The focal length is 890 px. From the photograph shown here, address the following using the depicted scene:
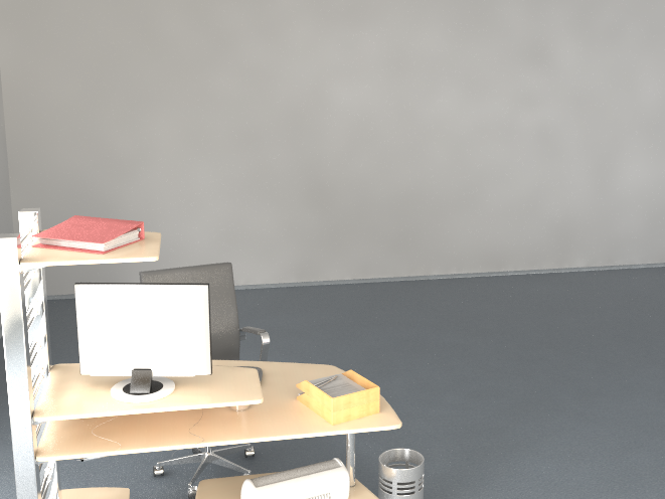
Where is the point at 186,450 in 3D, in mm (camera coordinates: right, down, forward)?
(-803, 1109, 5040)

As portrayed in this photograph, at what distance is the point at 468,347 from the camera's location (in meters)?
6.55

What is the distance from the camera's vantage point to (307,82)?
776 centimetres

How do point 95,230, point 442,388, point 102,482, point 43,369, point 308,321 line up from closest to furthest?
point 95,230 < point 43,369 < point 102,482 < point 442,388 < point 308,321

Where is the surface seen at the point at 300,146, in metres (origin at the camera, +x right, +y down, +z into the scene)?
(-0.28, -0.91, 7.88)

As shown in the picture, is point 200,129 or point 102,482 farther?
point 200,129

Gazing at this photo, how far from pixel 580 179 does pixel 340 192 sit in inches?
91.8

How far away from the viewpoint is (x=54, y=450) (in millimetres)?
3452

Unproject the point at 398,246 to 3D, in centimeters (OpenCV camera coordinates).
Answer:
(62, -2, 825)

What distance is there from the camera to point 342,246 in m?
8.16

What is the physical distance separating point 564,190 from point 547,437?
3.80m

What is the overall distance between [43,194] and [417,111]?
3284 millimetres

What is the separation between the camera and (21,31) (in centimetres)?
731

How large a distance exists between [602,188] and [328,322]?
315 centimetres

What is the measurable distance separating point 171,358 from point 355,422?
0.78 m

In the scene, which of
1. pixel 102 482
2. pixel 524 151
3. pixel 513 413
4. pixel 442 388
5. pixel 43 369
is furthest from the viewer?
pixel 524 151

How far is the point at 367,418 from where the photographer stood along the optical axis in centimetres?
367

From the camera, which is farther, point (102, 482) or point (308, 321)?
point (308, 321)

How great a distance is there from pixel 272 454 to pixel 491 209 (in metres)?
4.09

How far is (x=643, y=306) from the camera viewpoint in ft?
24.5

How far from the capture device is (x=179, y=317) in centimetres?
351

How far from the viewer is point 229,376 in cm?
371

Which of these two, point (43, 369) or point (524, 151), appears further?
point (524, 151)
